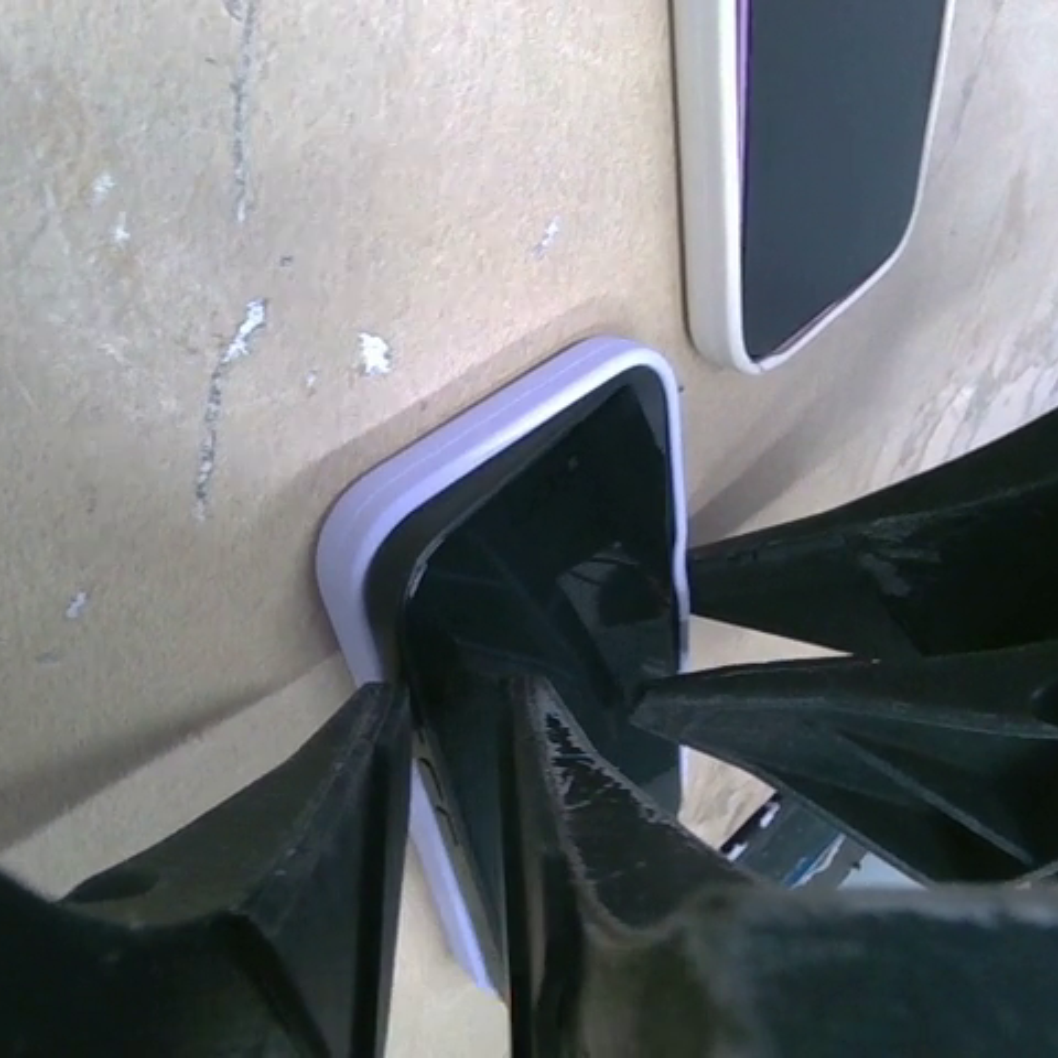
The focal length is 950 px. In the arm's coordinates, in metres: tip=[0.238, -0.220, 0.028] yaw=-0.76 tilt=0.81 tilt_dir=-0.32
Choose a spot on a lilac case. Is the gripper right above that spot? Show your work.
Lilac case: pixel (477, 435)
Where the gripper would land: (427, 676)
Error right in the image ≈ 0.017 m
Error up in the image ≈ 0.034 m
Image right, in the arm's axes = (cos(yaw), sin(yaw)) = (cos(-0.76), sin(-0.76)) = (0.725, -0.689)
Image up, in the arm's axes = (-sin(yaw), cos(yaw)) = (0.689, 0.725)
Move = error right * image right + error up * image up = 0.017 * (0.725, -0.689) + 0.034 * (0.689, 0.725) = (0.036, 0.013) m
Goal = tip + move = (0.238, -0.220) + (0.036, 0.013) = (0.274, -0.207) m
Length of the move = sqrt(0.036^2 + 0.013^2) = 0.038 m
Lined up (within 0.02 m)? 0.038 >= 0.02, so no
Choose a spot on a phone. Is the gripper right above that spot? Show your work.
Phone: pixel (807, 76)
Where the gripper would land: (427, 676)
Error right in the image ≈ 0.090 m
Error up in the image ≈ 0.084 m
Image right, in the arm's axes = (cos(yaw), sin(yaw)) = (cos(-0.76), sin(-0.76)) = (0.725, -0.689)
Image up, in the arm's axes = (-sin(yaw), cos(yaw)) = (0.689, 0.725)
Move = error right * image right + error up * image up = 0.090 * (0.725, -0.689) + 0.084 * (0.689, 0.725) = (0.123, -0.001) m
Goal = tip + move = (0.238, -0.220) + (0.123, -0.001) = (0.361, -0.221) m
Length of the move = sqrt(0.123^2 + (-0.001)^2) = 0.123 m
Lined up (within 0.02 m)? 0.123 >= 0.02, so no
